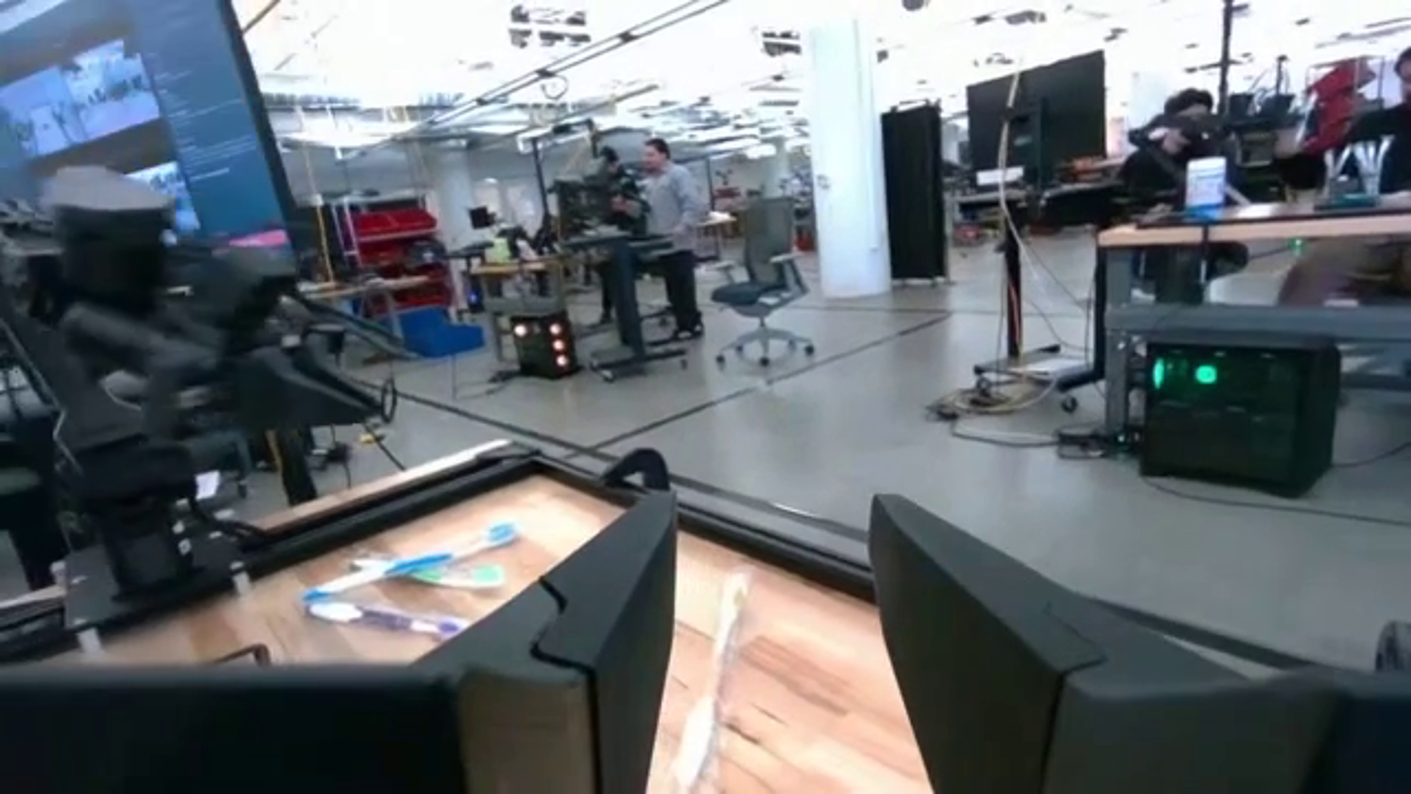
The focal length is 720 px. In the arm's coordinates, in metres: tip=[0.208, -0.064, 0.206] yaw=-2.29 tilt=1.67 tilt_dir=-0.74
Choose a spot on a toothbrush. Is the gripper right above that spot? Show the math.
Toothbrush: pixel (702, 724)
Where the gripper would land: below the picture
Offset right in the picture: about -0.042 m
Offset up in the picture: about 0.238 m
Picture right, in the arm's axes = (cos(yaw), sin(yaw)) = (cos(-2.29), sin(-2.29)) = (-0.659, -0.752)
Picture up, in the arm's axes = (-sin(yaw), cos(yaw)) = (0.752, -0.659)
Move = offset right * picture right + offset up * picture up = -0.042 * (-0.659, -0.752) + 0.238 * (0.752, -0.659) = (0.207, -0.125) m
Goal = tip + move = (0.208, -0.064) + (0.207, -0.125) = (0.415, -0.189) m
Length of the move = sqrt(0.207^2 + (-0.125)^2) = 0.242 m
Lined up (within 0.02 m)? 0.242 >= 0.02, so no
